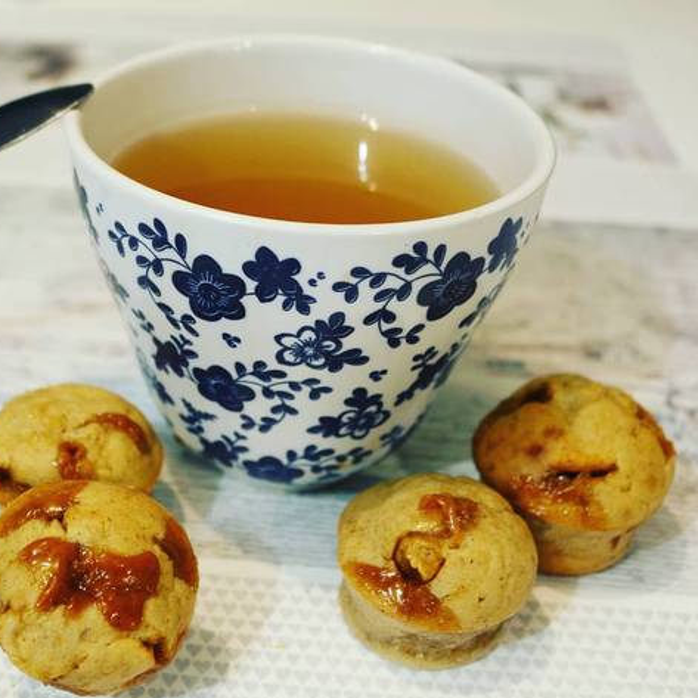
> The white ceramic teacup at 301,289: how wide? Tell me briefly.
Around 9 centimetres across.
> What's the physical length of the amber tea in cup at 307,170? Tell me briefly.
close to 8 centimetres
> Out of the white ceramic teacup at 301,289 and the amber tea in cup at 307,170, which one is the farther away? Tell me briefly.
It would be the amber tea in cup.
